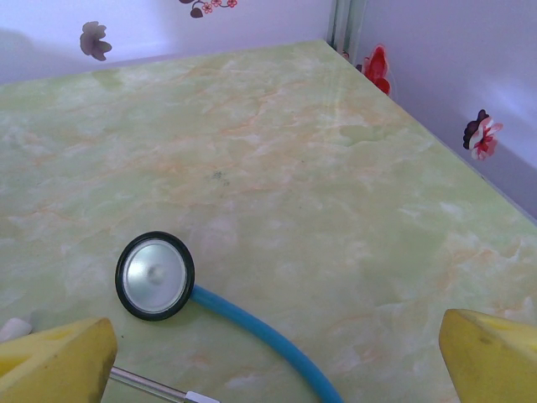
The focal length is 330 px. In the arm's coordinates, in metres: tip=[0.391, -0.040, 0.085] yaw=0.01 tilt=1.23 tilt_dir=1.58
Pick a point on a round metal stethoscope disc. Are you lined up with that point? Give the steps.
Round metal stethoscope disc: at (154, 274)
Where the gripper would land if lowered vertically: (277, 400)
Gap right in the picture ≈ -0.061 m
Gap up in the picture ≈ 0.053 m
Picture right, in the arm's axes = (cos(yaw), sin(yaw)) = (cos(0.01), sin(0.01)) = (1.000, 0.010)
Picture up, in the arm's axes = (-sin(yaw), cos(yaw)) = (-0.010, 1.000)
Move = gap right × picture right + gap up × picture up = -0.061 × (1.000, 0.010) + 0.053 × (-0.010, 1.000) = (-0.062, 0.052) m
Target = tip + move = (0.391, -0.040) + (-0.062, 0.052) = (0.329, 0.012) m
Distance to move = √((-0.062)² + 0.052²) = 0.081 m
Lined up (within 0.02 m)? 0.081 ≥ 0.02, so no
